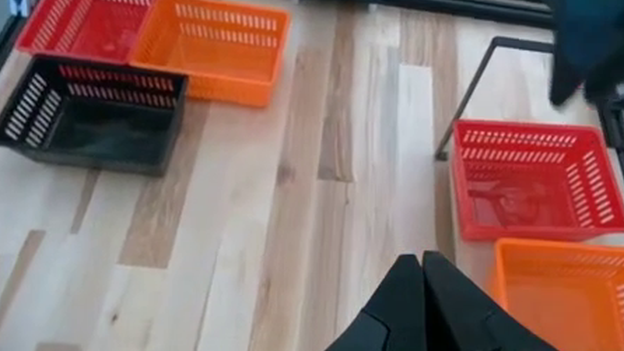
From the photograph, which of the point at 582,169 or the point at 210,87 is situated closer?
the point at 582,169

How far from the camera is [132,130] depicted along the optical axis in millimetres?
523

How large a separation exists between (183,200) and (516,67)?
0.456 m

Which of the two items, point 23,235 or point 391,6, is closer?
point 23,235

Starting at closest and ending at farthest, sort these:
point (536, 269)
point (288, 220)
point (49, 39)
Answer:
point (536, 269) → point (288, 220) → point (49, 39)

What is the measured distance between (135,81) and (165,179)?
0.116 metres

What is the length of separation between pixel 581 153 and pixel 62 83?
0.566 metres

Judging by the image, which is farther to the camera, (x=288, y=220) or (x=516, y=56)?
(x=516, y=56)

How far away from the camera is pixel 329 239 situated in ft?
1.522

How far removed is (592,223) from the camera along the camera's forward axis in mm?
410

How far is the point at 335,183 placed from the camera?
49.7 centimetres

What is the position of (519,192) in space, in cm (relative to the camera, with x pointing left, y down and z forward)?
(-22.1, 1.8, 45.7)

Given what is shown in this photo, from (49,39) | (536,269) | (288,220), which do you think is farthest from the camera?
(49,39)

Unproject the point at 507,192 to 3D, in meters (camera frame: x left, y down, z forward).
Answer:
(-0.207, 0.018, 0.458)

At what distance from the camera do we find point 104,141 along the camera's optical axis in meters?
0.515

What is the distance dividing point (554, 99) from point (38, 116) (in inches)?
19.83

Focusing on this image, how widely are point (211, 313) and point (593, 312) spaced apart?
1.177 ft

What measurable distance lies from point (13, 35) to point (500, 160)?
58.1cm

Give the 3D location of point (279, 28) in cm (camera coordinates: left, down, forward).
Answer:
(3.8, -18.1, 57.7)

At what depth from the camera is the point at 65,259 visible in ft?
1.471

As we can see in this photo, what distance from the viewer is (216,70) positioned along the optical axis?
574mm

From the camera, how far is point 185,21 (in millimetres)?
595

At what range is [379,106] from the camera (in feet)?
1.805
